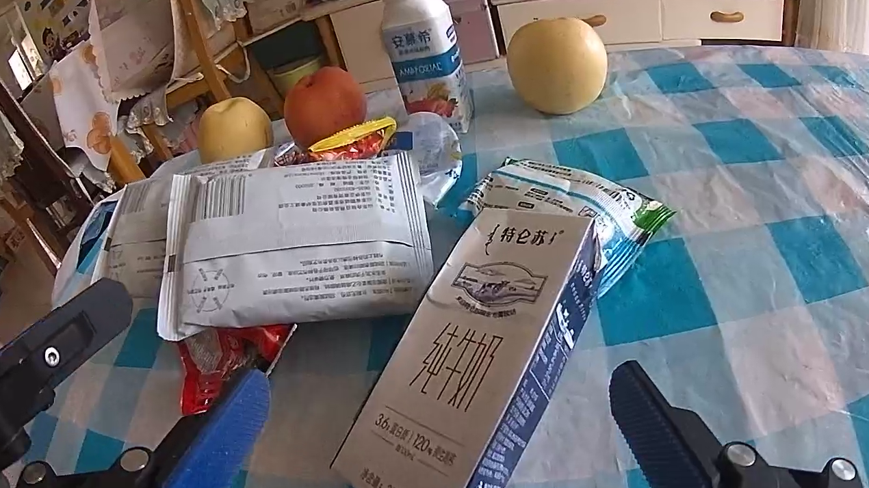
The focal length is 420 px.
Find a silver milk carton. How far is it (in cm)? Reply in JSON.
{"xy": [482, 366], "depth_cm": 13.8}
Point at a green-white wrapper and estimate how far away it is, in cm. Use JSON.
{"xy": [577, 202], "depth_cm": 19.8}
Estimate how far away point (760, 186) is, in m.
0.207
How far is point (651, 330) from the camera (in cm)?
16.9
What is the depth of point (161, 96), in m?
1.188
